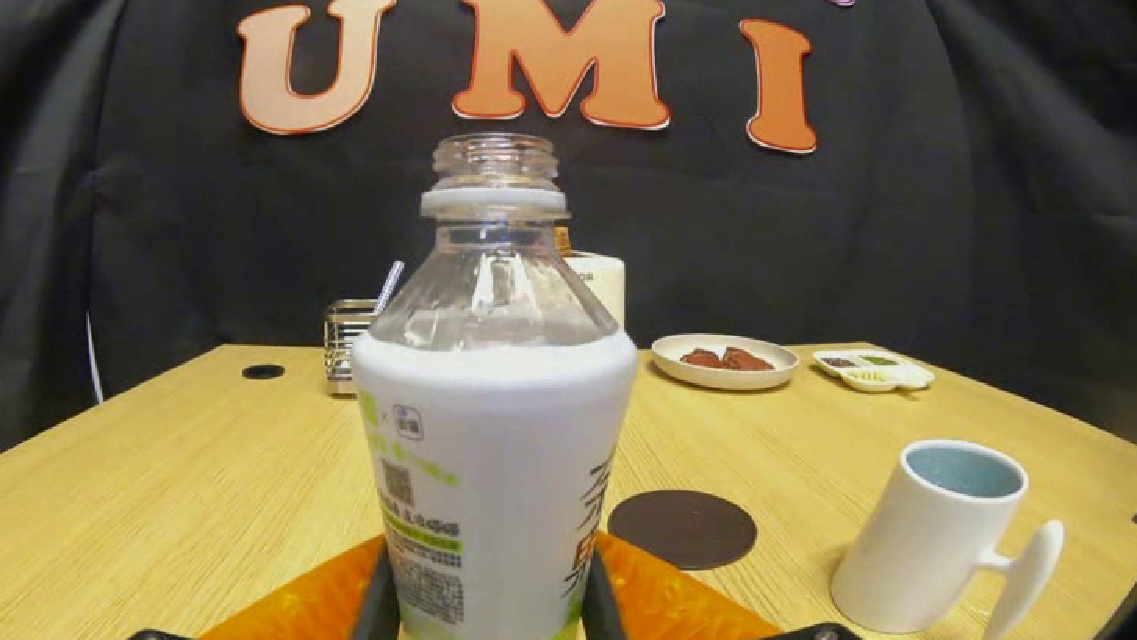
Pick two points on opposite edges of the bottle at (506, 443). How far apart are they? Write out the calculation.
Actual size ≈ 5.0 cm
Endpoints: (361, 414), (613, 466)
Apparent size = √((613 - 361)² + (466 - 414)²) = 257 px
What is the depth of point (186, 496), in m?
0.274
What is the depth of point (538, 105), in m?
0.683
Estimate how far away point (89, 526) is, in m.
0.217
